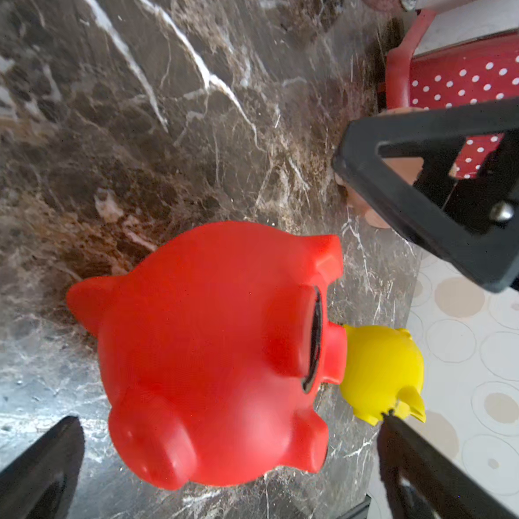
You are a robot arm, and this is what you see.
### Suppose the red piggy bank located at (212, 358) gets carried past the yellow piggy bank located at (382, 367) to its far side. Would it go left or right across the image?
Right

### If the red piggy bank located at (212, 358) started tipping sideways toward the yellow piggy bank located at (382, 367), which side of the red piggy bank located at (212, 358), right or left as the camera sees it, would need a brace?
Right

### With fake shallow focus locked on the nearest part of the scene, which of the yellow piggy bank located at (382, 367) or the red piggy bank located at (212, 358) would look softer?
The yellow piggy bank

